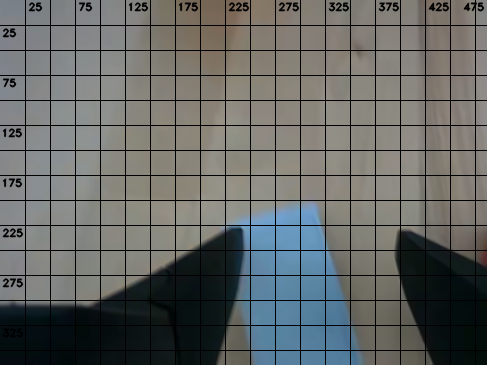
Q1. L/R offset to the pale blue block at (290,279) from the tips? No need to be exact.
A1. 0.01 metres left

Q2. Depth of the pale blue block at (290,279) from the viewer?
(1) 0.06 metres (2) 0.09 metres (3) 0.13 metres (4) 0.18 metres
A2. 3

